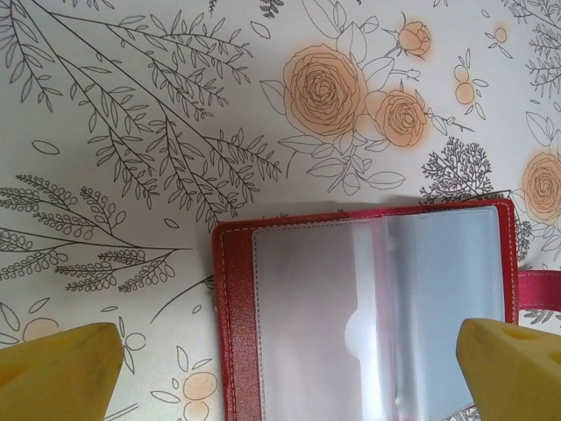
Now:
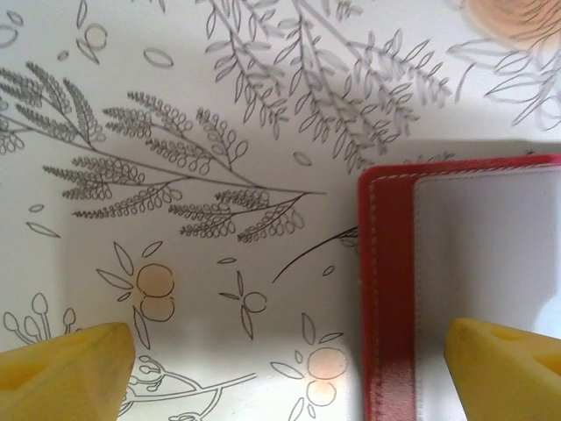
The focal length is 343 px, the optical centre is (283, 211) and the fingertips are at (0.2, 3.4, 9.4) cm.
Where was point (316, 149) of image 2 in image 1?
[182, 215]
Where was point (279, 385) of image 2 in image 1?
[159, 410]
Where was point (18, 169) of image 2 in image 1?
out of view
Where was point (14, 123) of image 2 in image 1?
out of view
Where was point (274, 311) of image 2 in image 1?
[152, 347]
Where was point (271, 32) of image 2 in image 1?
[143, 129]
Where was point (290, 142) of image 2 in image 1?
[161, 211]
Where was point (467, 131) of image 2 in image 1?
[296, 197]
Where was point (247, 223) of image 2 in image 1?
[127, 276]
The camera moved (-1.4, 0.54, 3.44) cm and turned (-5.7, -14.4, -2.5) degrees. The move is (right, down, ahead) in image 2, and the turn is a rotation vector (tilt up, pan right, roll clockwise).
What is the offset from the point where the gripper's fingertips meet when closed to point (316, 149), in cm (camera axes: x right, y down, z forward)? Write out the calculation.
Same point in image 1: (182, 215)
Lens distortion: small
Without the rotation = (182, 215) rotated by (5.7, 14.4, 2.5) degrees = (271, 179)
Shift in x = 271 − 316 = -45 px
Pixels from centre = 271 − 283 = -12 px
Depth = (focal length × move right − pixels from centre × move ahead) / shift = (343 × (-1.4) − (-12) × 3.44) / (-45) = (-480.2 − (-41.28)) / (-45) = -438.92 / (-45) = 9.8 cm
Right of the camera = (x − centre x) × depth / focal length = (316 − 283) × 9.8 / 343 = 0.9 cm
Down from the camera = (y − centre y) × depth / focal length = (149 − 211) × 9.8 / 343 = -1.8 cm
From the fingertips = (right, down, depth) − fingertips = (0.9, -1.8, 9.8) − (0.2, 3.4, 9.4) = (0.7, -5.2, 0.4) cm
Between the fingers? no
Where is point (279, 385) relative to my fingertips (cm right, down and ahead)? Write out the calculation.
Same point in image 1: (159, 410)
Lens distortion: small
Without the rotation = (159, 410) rotated by (5.7, 14.4, 2.5) degrees = (247, 354)
Shift in x = 247 − 279 = -32 px
Pixels from centre = 247 − 283 = -36 px
Depth = (focal length × move right − pixels from centre × move ahead) / shift = (343 × (-1.4) − (-36) × 3.44) / (-32) = (-480.2 − (-123.84)) / (-32) = -356.36 / (-32) = 11.1 cm
Right of the camera = (x − centre x) × depth / focal length = (279 − 283) × 11.1 / 343 = -0.1 cm
Down from the camera = (y − centre y) × depth / focal length = (385 − 211) × 11.1 / 343 = 5.6 cm
From the fingertips = (right, down, depth) − fingertips = (-0.1, 5.6, 11.1) − (0.2, 3.4, 9.4) = (-0.3, 2.2, 1.7) cm
Between the fingers? no
